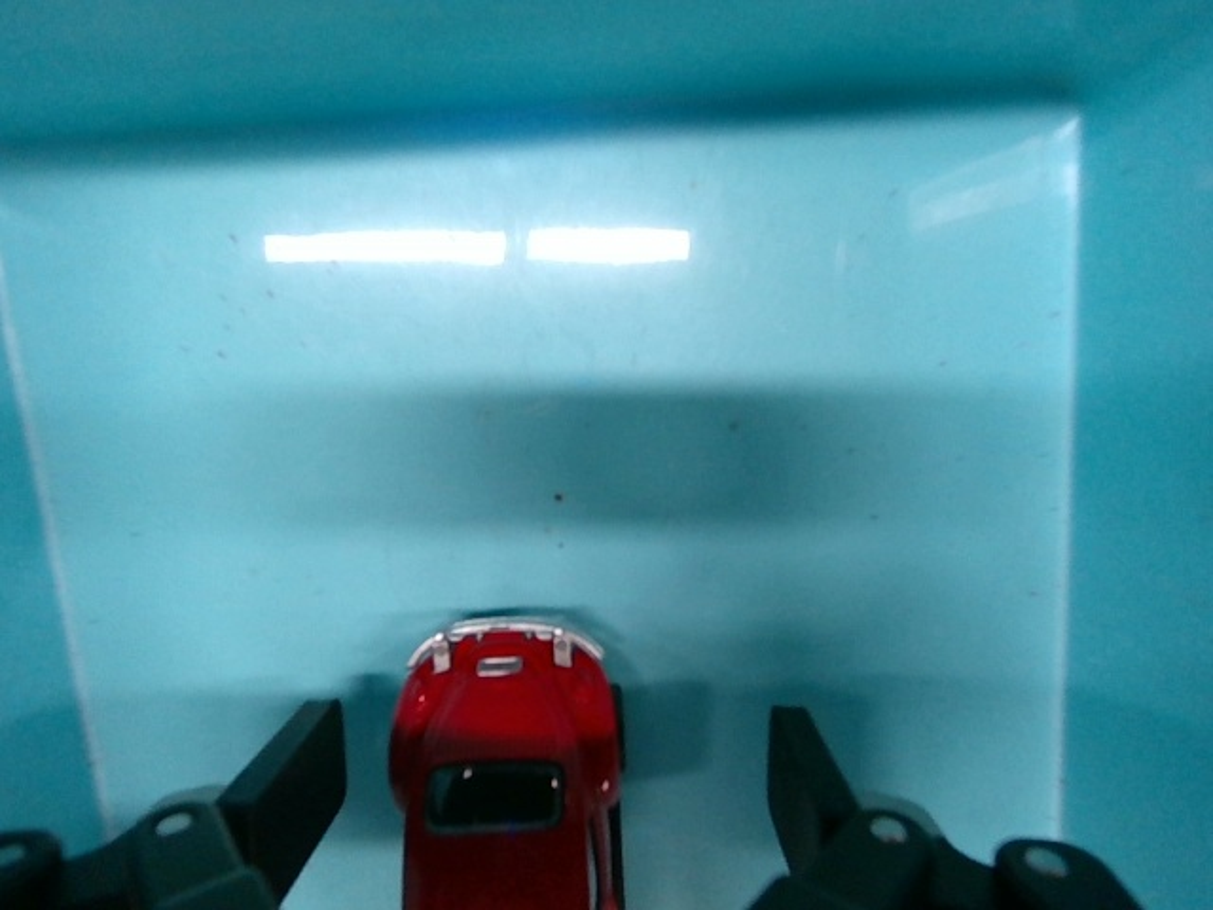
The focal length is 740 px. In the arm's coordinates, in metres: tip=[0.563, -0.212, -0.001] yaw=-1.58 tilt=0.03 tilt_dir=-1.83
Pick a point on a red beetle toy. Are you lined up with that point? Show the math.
Red beetle toy: pixel (506, 768)
Spot straight below the gripper: (562, 725)
Error right in the image: about -0.009 m
Error up in the image: about 0.008 m, ignoring height (the point only appears below the landing spot because of the viewpoint)
Image right, in the arm's axes = (cos(yaw), sin(yaw)) = (cos(-1.58), sin(-1.58)) = (-0.009, -1.000)
Image up, in the arm's axes = (-sin(yaw), cos(yaw)) = (1.000, -0.009)
Move = error right * image right + error up * image up = -0.009 * (-0.009, -1.000) + 0.008 * (1.000, -0.009) = (0.008, 0.009) m
New position = tip + move = (0.563, -0.212) + (0.008, 0.009) = (0.571, -0.203) m
Distance to move = sqrt(0.008^2 + 0.009^2) = 0.012 m
Lined up (within 0.02 m)? 0.012 < 0.02, so yes
